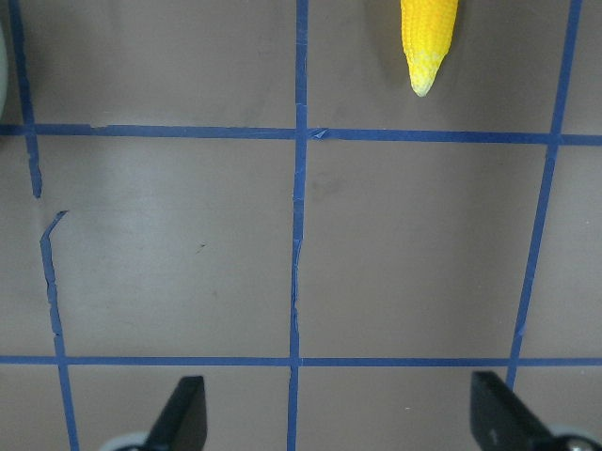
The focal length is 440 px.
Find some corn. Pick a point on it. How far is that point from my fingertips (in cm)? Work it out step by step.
Where the fingertips would meet: at (335, 384), depth: about 16.0 cm
Corn: at (427, 19), depth: about 33.5 cm
Ahead = object depth - fingertip depth = 33.5 - 16.0 = 17.5 cm
Right of the fingertips: about 8.4 cm
Down from the fingertips: about -21.8 cm
Total distance = sqrt(ahead^2 + right^2 + down^2) = sqrt(17.5^2 + 8.4^2 + (-21.8)^2) = 29.2 cm
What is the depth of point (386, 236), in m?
0.42
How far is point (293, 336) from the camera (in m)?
0.45
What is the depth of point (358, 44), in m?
0.38
